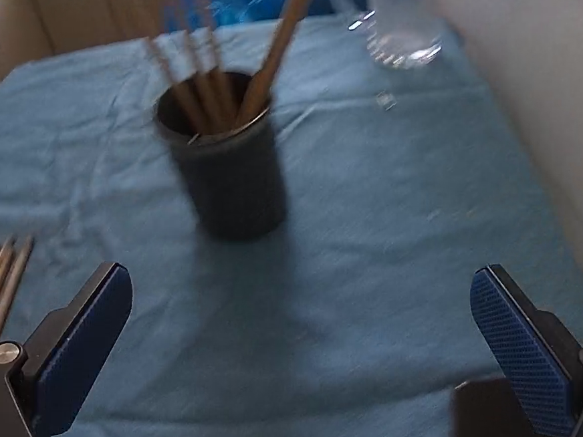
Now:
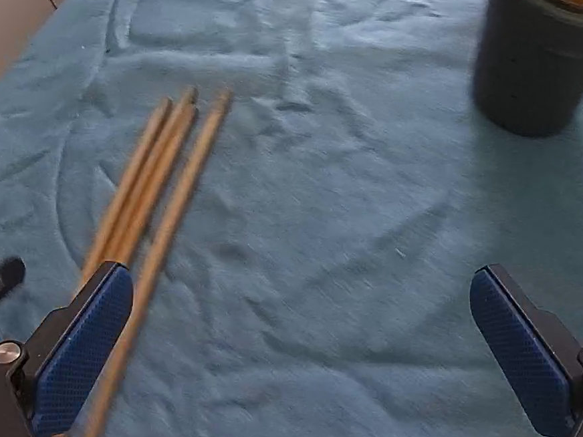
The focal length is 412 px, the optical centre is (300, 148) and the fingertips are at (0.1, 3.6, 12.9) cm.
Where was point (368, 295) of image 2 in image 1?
[107, 374]
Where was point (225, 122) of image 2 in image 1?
[29, 259]
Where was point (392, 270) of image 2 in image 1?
[123, 356]
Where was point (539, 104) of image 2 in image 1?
[240, 217]
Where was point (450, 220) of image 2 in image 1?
[166, 316]
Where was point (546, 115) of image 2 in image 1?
[239, 225]
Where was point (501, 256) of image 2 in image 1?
[202, 339]
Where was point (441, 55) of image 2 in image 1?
[177, 188]
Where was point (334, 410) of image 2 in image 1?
out of view
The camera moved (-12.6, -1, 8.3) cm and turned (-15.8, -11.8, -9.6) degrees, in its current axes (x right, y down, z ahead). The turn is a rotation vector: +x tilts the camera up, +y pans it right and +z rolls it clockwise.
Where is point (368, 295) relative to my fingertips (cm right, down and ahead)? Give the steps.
In image 1: (107, 374)
Lens distortion: too large to triangulate
Depth ≈ 18.7 cm
Right of the camera ≈ 3.3 cm
Down from the camera ≈ 7.1 cm
From the fingertips = (right, down, depth) − fingertips = (3.3, 7.1, 18.7) − (0.1, 3.6, 12.9) = (3.2, 3.5, 5.8) cm
If I closed now, would that point be between the fingertips? no
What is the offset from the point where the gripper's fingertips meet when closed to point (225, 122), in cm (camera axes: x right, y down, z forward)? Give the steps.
In image 1: (29, 259)
Lens distortion: too large to triangulate
Depth ≈ 25.9 cm
Right of the camera = (x − centre x) × depth / focal length = (225 − 300) × 25.9 / 412 = -4.7 cm
Down from the camera = (y − centre y) × depth / focal length = (122 − 148) × 25.9 / 412 = -1.6 cm
From the fingertips = (right, down, depth) − fingertips = (-4.7, -1.6, 25.9) − (0.1, 3.6, 12.9) = (-4.8, -5.2, 13.0) cm
If I closed now, would that point be between the fingertips? no
